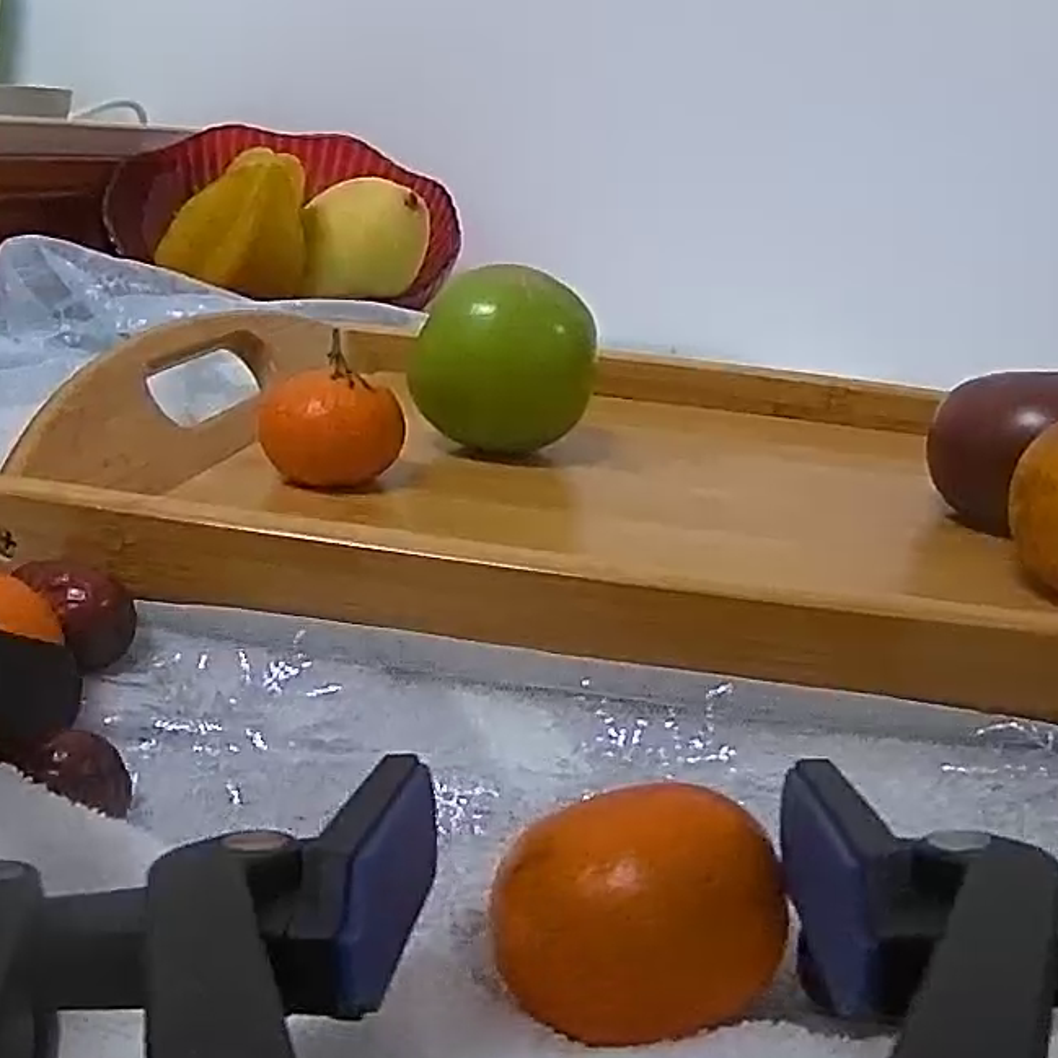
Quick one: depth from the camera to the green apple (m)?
0.355 m.

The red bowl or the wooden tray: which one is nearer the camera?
The wooden tray.

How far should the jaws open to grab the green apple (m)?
0.055 m.

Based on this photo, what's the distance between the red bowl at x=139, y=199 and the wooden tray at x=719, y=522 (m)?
0.512 m.

